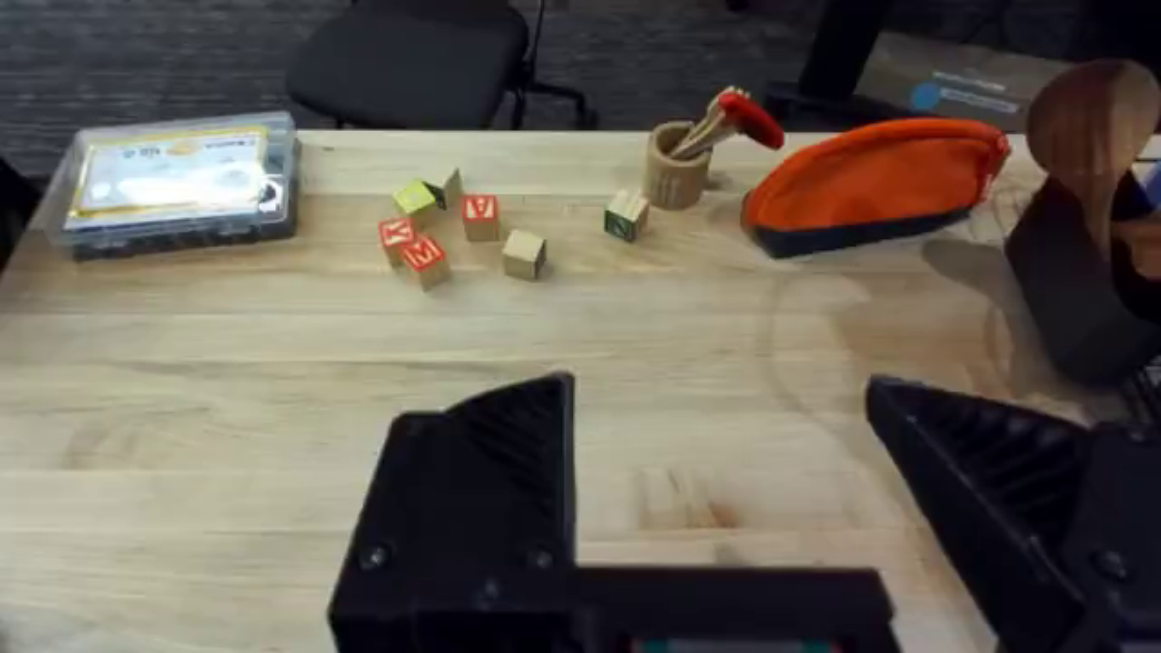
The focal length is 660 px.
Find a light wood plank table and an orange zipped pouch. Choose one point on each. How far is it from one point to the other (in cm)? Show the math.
Light wood plank table: pixel (238, 418), depth ≈ 52.2 cm
Orange zipped pouch: pixel (878, 178), depth ≈ 57.4 cm
Gap across the image ≈ 56.7 cm
Depth gap = 57.4 − 52.2 = 5.2 cm
Straight-line distance = √(gap across the image² + depth gap²) = √(56.7² + 5.2²) = 56.9 cm
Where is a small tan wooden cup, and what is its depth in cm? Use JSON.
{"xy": [677, 167], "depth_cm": 58.5}
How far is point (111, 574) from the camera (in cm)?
46.1
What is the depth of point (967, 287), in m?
0.59
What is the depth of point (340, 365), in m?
0.55
